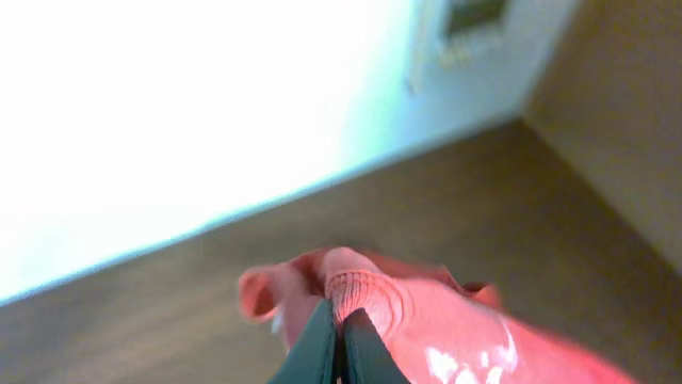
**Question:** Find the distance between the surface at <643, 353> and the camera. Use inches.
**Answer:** 14.8

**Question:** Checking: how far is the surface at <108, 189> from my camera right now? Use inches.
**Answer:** 14.5

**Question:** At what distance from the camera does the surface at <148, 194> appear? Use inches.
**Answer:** 15.6

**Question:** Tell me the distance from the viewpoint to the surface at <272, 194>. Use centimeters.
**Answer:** 49.0

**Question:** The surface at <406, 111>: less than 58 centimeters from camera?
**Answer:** Yes

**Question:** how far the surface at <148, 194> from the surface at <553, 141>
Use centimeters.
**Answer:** 58.3

